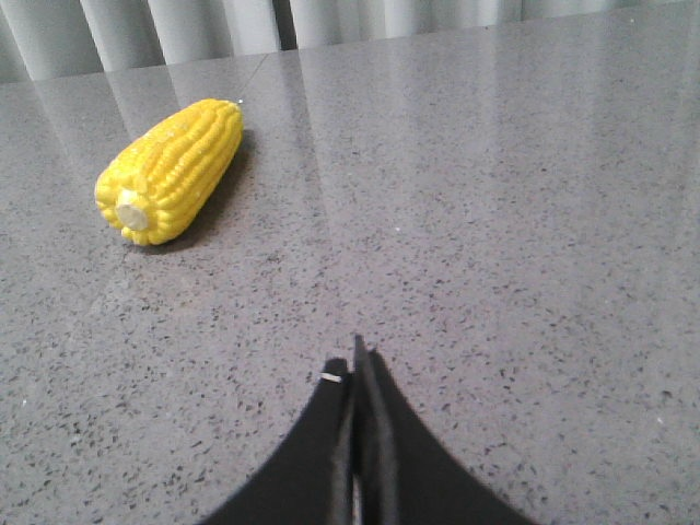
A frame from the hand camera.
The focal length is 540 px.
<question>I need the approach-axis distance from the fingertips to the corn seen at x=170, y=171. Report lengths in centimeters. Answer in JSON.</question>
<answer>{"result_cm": 18.4}</answer>
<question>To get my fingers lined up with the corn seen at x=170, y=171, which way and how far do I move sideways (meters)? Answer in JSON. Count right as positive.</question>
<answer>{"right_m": -0.098}</answer>
